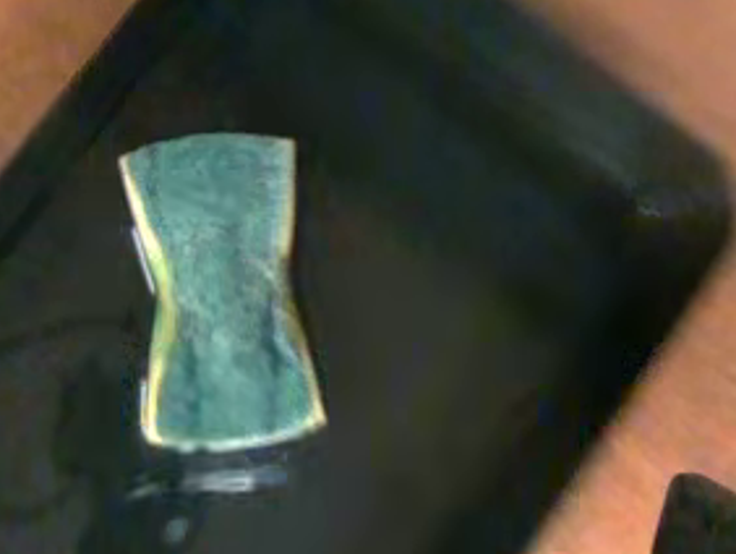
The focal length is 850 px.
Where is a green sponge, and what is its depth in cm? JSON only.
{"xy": [230, 393], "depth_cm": 25.2}
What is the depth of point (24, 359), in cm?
27.4
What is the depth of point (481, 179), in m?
0.291
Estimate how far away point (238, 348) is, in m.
0.253
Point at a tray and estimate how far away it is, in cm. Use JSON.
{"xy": [515, 210], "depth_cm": 29.1}
